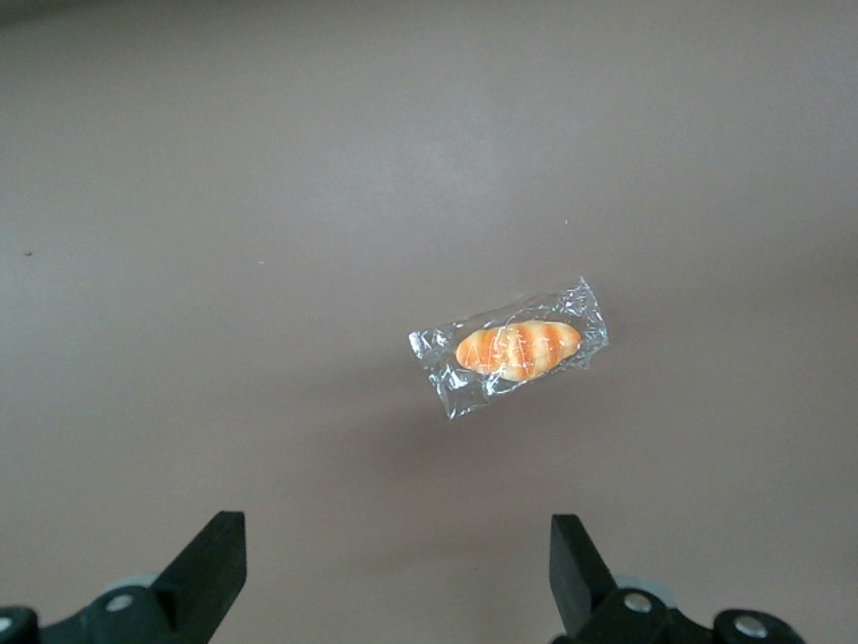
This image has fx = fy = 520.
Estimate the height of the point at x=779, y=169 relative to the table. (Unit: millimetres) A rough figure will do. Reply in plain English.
Relative to the table, the height of the point at x=779, y=169 is 0 mm.
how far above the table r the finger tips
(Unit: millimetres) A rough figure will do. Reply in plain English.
To bring its tips level with the table, the hand must descend 416 mm.
